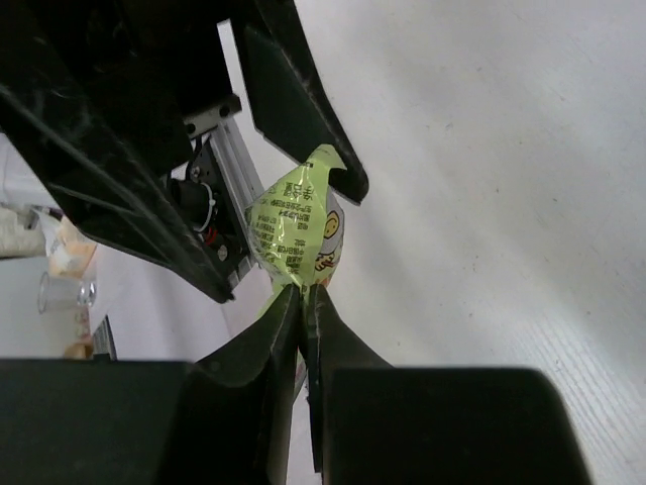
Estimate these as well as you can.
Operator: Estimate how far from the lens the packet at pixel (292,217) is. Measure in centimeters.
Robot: 13.8
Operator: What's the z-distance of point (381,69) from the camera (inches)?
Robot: 14.1
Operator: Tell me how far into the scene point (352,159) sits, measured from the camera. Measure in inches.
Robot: 6.1
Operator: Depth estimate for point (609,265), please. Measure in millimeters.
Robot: 224
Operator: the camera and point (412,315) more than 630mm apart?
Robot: nope
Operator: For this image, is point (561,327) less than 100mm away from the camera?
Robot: nope
